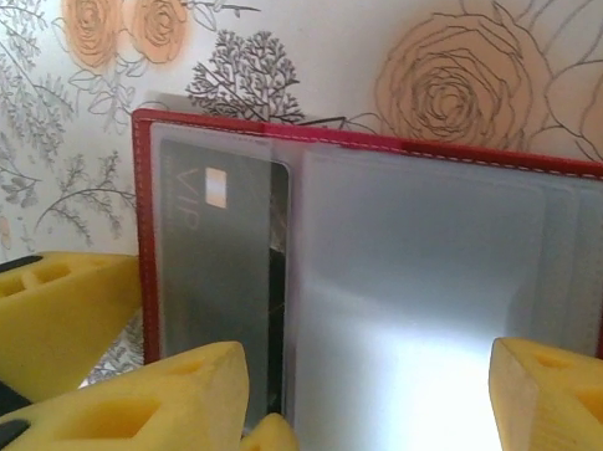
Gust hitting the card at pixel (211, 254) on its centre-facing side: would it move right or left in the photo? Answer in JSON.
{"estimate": "left"}
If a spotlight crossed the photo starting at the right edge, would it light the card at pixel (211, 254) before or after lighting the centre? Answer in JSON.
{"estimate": "after"}
